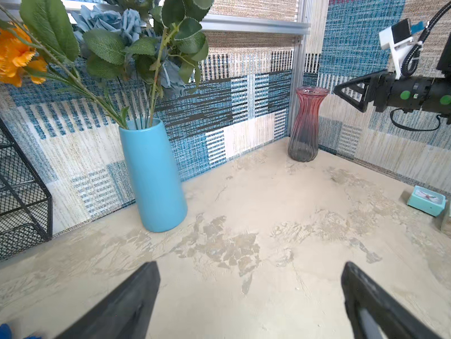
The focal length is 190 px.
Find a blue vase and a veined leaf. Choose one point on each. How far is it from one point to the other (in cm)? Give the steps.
Blue vase: at (152, 168), depth ≈ 34.6 cm
Veined leaf: at (103, 41), depth ≈ 25.6 cm
Offset in the image plane ≈ 16.4 cm
Depth offset = 34.6 - 25.6 = 9.0 cm
Straight-line distance = sqrt(offset in the image plane^2 + depth offset^2) = sqrt(16.4^2 + 9.0^2) = 18.7 cm
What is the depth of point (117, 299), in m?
0.07
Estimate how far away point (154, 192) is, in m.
0.37
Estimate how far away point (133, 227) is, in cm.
42.9
